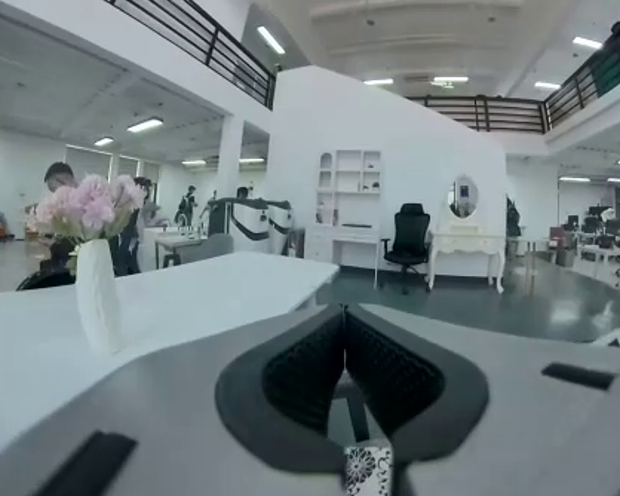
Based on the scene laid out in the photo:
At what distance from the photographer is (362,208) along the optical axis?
10.166ft

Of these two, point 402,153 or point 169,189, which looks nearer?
point 402,153

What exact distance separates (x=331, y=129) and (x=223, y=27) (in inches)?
90.08

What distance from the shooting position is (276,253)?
3.196m

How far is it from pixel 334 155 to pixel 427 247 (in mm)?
1856

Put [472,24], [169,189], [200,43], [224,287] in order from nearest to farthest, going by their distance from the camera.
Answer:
[224,287] → [200,43] → [472,24] → [169,189]

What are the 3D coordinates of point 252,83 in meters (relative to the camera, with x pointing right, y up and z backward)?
(-1.140, 2.924, -3.364)

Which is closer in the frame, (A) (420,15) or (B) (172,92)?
(B) (172,92)

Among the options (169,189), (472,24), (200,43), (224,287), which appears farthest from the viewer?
(169,189)

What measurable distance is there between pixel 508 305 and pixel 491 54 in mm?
6796

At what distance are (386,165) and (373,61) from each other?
4970 mm

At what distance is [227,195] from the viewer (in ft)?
10.202

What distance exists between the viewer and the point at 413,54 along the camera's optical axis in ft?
14.441

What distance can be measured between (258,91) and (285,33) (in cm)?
174.8

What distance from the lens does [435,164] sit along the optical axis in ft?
8.711

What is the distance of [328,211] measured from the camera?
3236mm

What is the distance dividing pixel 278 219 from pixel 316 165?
0.996 m

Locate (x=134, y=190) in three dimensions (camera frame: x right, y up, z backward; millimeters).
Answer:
(-316, 86, -343)

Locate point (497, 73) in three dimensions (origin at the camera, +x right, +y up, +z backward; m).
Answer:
(5.866, 5.219, -4.134)

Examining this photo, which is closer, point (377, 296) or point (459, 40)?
point (377, 296)

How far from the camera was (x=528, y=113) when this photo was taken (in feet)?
9.360

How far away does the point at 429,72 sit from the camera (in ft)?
16.311

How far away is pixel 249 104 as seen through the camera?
117.89 inches
